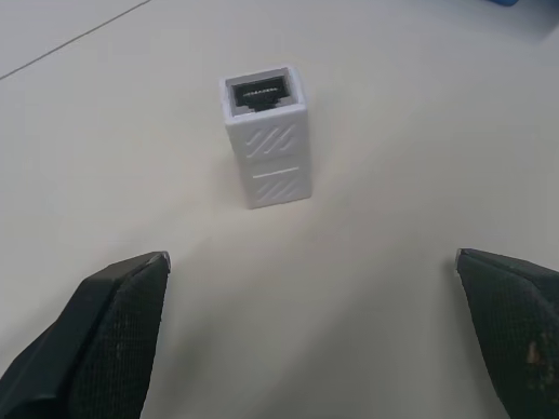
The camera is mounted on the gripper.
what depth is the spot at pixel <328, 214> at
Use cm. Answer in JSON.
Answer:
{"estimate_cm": 12.3}
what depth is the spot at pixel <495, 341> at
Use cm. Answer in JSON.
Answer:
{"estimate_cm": 8.0}
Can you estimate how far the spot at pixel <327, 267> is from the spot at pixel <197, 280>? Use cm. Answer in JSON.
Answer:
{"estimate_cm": 3.5}
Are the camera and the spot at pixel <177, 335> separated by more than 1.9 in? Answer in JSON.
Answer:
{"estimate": true}
